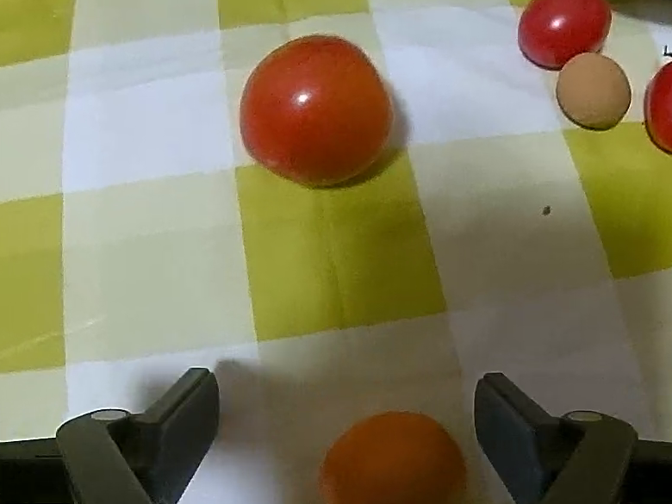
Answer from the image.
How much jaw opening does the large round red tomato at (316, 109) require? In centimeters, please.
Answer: 4.4 centimeters
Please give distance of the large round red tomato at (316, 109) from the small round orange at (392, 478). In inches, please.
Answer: 3.8 inches
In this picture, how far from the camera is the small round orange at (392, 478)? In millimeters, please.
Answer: 146 millimeters
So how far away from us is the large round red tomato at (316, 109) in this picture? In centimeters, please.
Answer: 17.0 centimeters
